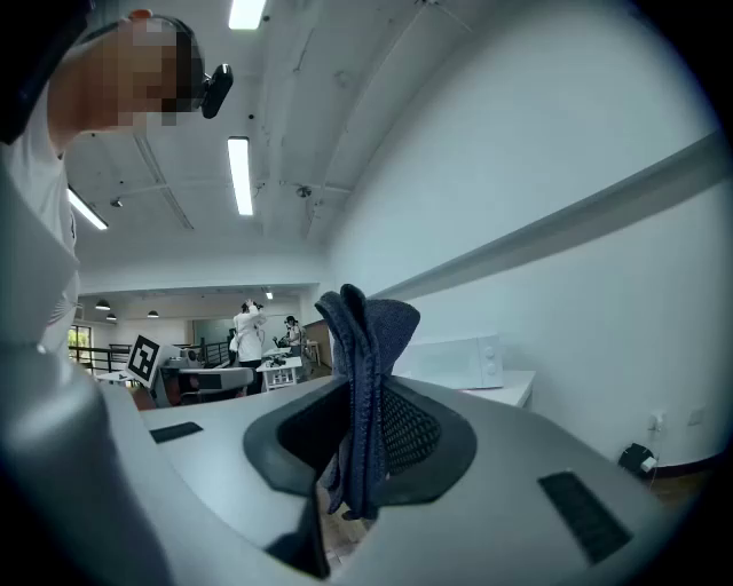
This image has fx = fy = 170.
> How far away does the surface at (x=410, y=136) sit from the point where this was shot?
4.2ft.
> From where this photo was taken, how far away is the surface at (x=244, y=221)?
9.5ft.
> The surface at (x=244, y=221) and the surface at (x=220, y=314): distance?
12.6ft.
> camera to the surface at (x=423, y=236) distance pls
4.3ft.
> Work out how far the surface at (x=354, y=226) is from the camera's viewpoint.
7.9ft.
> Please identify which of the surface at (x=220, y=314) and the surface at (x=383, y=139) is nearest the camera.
The surface at (x=383, y=139).
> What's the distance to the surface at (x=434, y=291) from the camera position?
4.7ft.
